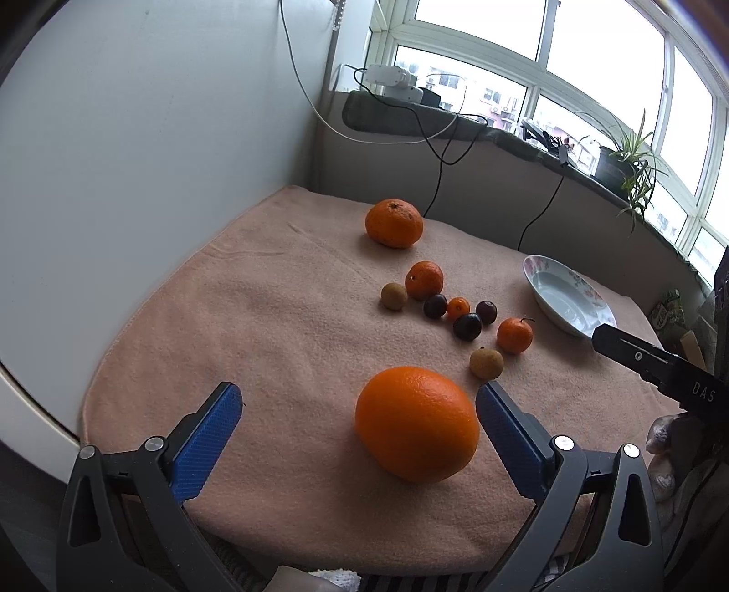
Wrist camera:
Depth reading at the big mandarin at (393, 223)?
(1) 8.0 inches
(2) 12.9 inches
(3) 4.9 inches
(4) 3.1 inches
-> (2) 12.9 inches
Depth reading at the pink cloth at (273, 328)?
(1) 16.3 inches
(2) 8.7 inches
(3) 56.5 inches
(4) 30.3 inches
-> (2) 8.7 inches
Depth reading at the large orange at (417, 423)?
(1) 4.9 inches
(2) 7.7 inches
-> (1) 4.9 inches
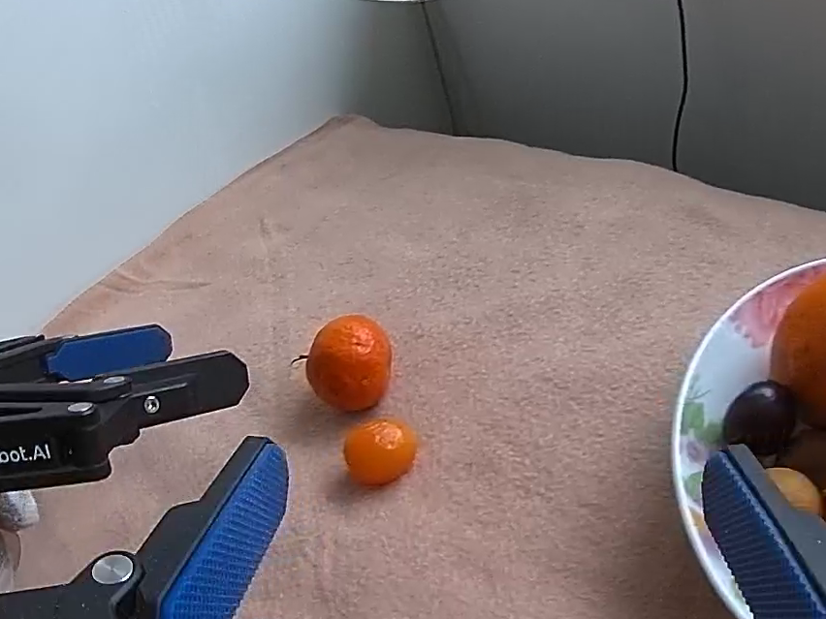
Depth reading at the floral bowl at (714, 344)?
(1) 13.7 inches
(2) 24.0 inches
(3) 4.5 inches
(4) 7.8 inches
-> (4) 7.8 inches
Depth reading at the smaller kumquat-like fruit at (381, 451)?
(1) 14.1 inches
(2) 8.3 inches
(3) 24.1 inches
(4) 41.2 inches
-> (2) 8.3 inches
Depth reading at the mandarin at (350, 362)?
(1) 29.1 inches
(2) 16.4 inches
(3) 9.2 inches
(4) 51.8 inches
-> (3) 9.2 inches
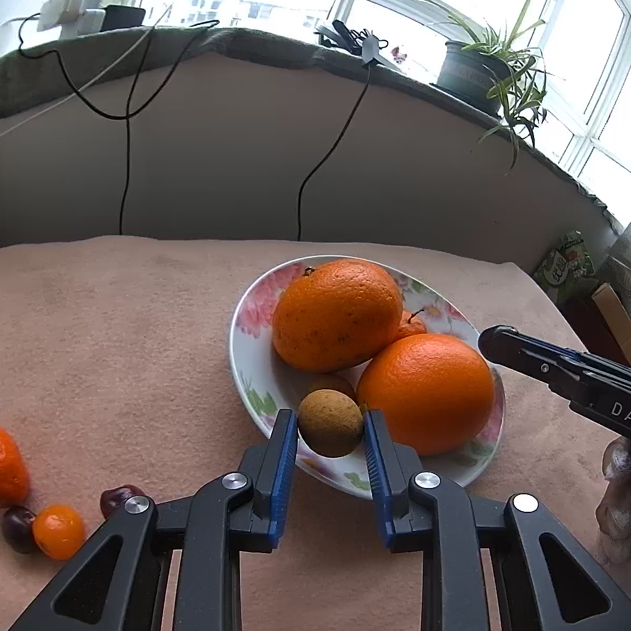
Depth reading at the brown longan at (331, 422)?
(1) 2.9 inches
(2) 4.4 inches
-> (2) 4.4 inches
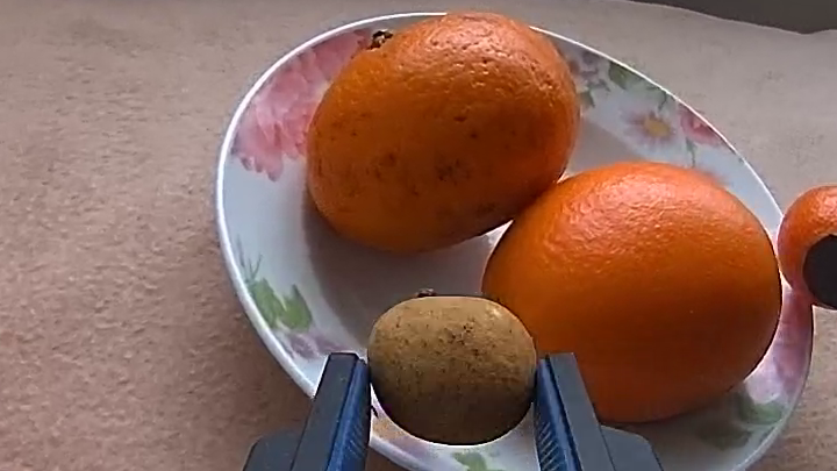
Depth reading at the floral plate at (258, 221)?
(1) 11.1 inches
(2) 6.8 inches
(3) 2.5 inches
(4) 4.2 inches
-> (2) 6.8 inches
